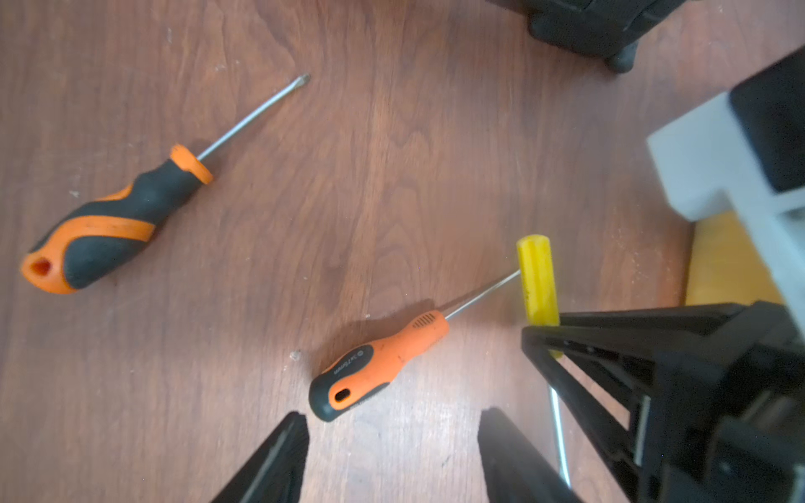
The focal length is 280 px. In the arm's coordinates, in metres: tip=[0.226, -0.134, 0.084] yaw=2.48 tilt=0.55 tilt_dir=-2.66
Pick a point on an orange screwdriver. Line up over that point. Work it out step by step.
Orange screwdriver: at (364, 371)
Where the gripper would land: (372, 368)
Error right in the picture ≈ -0.004 m
Error up in the picture ≈ -0.001 m
Picture right, in the arm's axes = (cos(yaw), sin(yaw)) = (cos(2.48), sin(2.48)) = (-0.789, 0.614)
Picture up, in the arm's axes = (-sin(yaw), cos(yaw)) = (-0.614, -0.789)
Move = error right × picture right + error up × picture up = -0.004 × (-0.789, 0.614) + (-0.001) × (-0.614, -0.789) = (0.004, -0.002) m
New position = tip + move = (0.226, -0.134) + (0.004, -0.002) = (0.230, -0.136) m
Length of the move = √(0.004² + (-0.002)²) = 0.004 m
Already lined up (within 0.02 m)? 0.004 < 0.02, so yes
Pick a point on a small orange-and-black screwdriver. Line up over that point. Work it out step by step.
Small orange-and-black screwdriver: at (105, 233)
Where the gripper would land: (372, 368)
Error right in the picture ≈ -0.115 m
Error up in the picture ≈ 0.063 m
Picture right, in the arm's axes = (cos(yaw), sin(yaw)) = (cos(2.48), sin(2.48)) = (-0.789, 0.614)
Picture up, in the arm's axes = (-sin(yaw), cos(yaw)) = (-0.614, -0.789)
Move = error right × picture right + error up × picture up = -0.115 × (-0.789, 0.614) + 0.063 × (-0.614, -0.789) = (0.052, -0.120) m
New position = tip + move = (0.226, -0.134) + (0.052, -0.120) = (0.278, -0.254) m
Length of the move = √(0.052² + (-0.120)²) = 0.131 m
Already lined up (within 0.02 m)? 0.131 ≥ 0.02, so no
